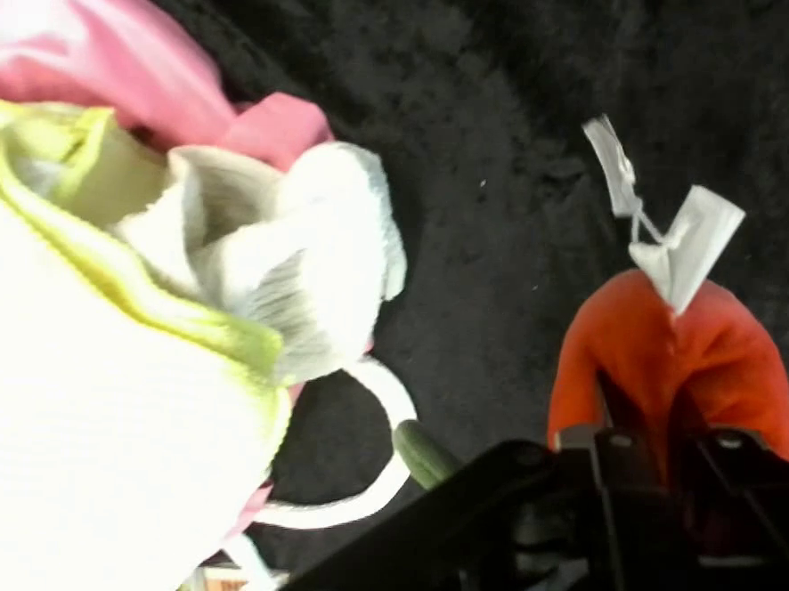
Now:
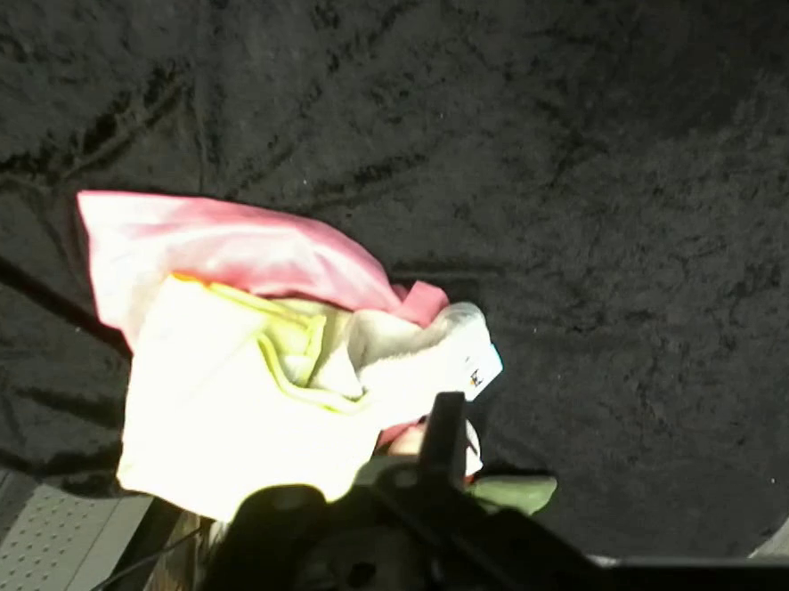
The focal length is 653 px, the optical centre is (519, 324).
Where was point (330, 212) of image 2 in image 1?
out of view
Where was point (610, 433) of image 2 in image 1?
hidden
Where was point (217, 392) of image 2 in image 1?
out of view
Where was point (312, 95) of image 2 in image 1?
out of view
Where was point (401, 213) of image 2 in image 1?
out of view
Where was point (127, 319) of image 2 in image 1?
out of view
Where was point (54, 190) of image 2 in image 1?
out of view
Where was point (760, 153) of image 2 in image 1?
out of view
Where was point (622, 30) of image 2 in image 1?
out of view
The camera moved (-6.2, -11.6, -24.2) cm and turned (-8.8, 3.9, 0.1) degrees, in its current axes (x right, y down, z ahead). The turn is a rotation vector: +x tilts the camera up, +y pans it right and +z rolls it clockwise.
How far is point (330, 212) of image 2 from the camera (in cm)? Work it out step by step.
In image 1: out of view, so can't triangulate
Depth ≈ 47.1 cm
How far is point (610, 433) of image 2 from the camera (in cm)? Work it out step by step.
In image 1: hidden, so can't triangulate
Depth ≈ 59.9 cm
